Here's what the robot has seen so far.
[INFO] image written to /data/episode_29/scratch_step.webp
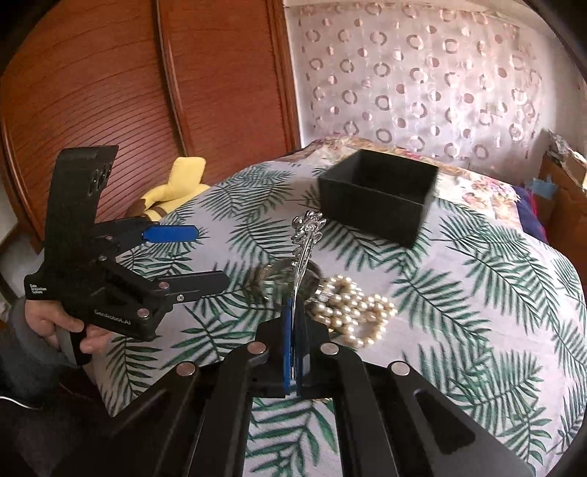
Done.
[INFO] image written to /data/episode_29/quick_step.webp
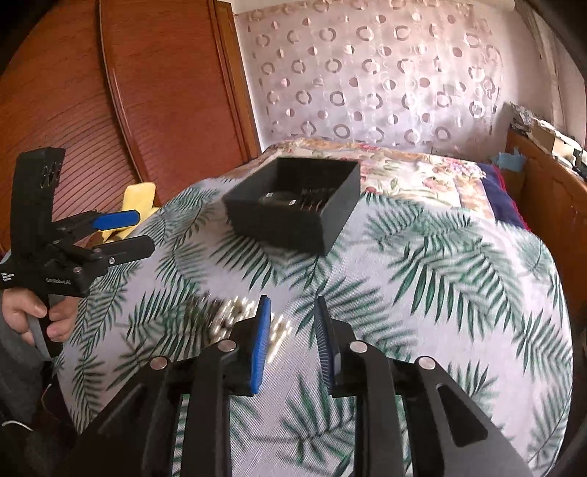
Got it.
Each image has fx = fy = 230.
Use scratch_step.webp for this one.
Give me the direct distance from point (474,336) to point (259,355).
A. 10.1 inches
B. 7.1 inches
B.
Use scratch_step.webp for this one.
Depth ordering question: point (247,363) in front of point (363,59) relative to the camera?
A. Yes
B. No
A.
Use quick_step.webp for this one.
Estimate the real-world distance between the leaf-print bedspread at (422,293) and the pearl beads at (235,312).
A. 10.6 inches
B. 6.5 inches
B.
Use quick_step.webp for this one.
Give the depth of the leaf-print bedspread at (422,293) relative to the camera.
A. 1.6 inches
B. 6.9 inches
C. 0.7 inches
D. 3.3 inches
B.
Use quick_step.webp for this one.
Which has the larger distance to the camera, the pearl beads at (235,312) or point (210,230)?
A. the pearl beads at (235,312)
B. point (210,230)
B.
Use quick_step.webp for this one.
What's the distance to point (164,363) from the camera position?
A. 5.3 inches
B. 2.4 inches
B.
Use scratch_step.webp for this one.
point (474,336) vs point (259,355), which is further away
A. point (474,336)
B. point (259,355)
A.
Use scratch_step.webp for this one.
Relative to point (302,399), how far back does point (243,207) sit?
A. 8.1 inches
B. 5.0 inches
A.
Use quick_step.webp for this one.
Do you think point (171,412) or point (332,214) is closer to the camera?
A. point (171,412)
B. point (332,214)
A.
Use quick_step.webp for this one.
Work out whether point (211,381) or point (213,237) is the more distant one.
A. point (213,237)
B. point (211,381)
A.
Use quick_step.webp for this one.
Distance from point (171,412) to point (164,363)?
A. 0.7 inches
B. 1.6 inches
A.
